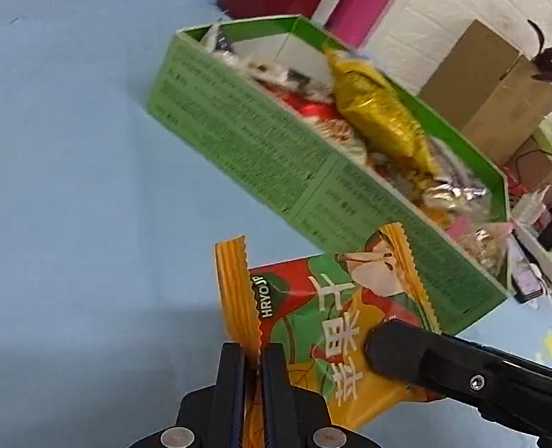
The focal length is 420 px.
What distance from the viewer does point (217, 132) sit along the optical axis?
27.3 cm

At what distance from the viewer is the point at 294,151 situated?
255mm

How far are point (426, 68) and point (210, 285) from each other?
811 millimetres

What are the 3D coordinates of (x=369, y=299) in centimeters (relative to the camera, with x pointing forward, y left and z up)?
(13.9, -3.2, -2.5)

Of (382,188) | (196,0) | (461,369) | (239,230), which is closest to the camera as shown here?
(461,369)

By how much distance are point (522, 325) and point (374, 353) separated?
32.1 cm

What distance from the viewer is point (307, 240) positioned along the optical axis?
0.935ft

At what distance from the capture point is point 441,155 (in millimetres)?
338

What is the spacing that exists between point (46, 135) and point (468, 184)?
12.55 inches

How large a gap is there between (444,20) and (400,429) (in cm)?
80.4

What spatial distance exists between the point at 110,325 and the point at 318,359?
0.352ft

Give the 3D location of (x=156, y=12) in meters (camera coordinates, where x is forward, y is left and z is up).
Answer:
(0.437, 0.136, 0.249)

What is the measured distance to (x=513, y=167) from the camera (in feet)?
3.014

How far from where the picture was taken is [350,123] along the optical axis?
288 millimetres

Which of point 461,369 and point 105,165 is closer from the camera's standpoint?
point 461,369

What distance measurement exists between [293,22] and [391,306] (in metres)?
0.357

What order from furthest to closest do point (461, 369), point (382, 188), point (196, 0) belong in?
1. point (196, 0)
2. point (382, 188)
3. point (461, 369)

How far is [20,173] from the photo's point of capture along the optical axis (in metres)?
0.210

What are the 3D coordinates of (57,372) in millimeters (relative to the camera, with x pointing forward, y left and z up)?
(155, 93, -63)

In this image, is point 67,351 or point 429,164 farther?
point 429,164

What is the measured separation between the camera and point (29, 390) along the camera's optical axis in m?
0.144

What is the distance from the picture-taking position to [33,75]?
0.271 metres

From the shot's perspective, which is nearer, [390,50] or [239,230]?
[239,230]
